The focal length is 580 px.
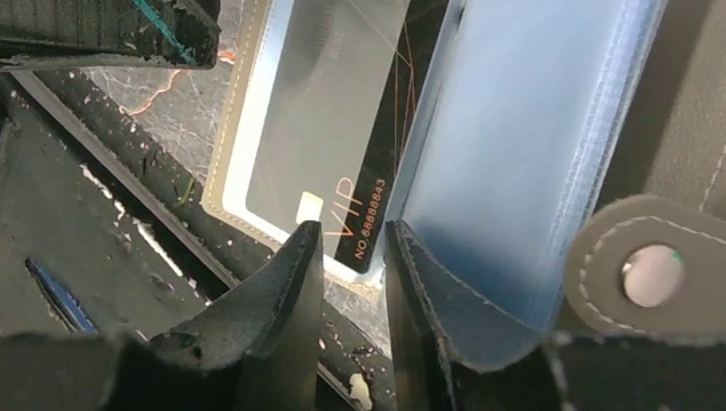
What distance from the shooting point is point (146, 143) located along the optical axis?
0.819ft

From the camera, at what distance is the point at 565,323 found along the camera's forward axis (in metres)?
0.11

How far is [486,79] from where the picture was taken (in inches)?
5.09

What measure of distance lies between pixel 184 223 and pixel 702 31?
0.648ft

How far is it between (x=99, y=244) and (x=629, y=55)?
231mm

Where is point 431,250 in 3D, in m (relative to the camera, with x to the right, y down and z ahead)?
(0.016, 0.010, 0.139)

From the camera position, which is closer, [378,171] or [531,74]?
[531,74]

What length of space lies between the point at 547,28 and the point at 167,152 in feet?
0.58

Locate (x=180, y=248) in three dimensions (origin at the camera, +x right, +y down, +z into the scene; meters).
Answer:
(-0.074, 0.017, 0.237)

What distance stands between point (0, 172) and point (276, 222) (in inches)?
7.86

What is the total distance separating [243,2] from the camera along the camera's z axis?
20.2 centimetres

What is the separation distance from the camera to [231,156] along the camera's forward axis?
19.7 cm

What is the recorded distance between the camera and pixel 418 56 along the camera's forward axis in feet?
0.51

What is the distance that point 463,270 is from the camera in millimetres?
130

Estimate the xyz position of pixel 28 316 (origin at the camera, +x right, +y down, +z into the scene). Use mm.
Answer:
(-165, 55, 285)

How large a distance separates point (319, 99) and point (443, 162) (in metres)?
0.05

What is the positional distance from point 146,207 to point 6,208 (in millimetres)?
101

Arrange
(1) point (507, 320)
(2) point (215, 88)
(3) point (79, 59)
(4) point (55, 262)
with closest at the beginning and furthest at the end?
(1) point (507, 320) → (3) point (79, 59) → (2) point (215, 88) → (4) point (55, 262)

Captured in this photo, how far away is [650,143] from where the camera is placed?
0.11 metres

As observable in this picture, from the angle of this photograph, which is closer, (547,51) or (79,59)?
(547,51)

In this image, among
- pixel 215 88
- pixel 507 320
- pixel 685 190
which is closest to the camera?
pixel 507 320

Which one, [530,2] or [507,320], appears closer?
[507,320]

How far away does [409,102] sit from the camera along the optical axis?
157 mm
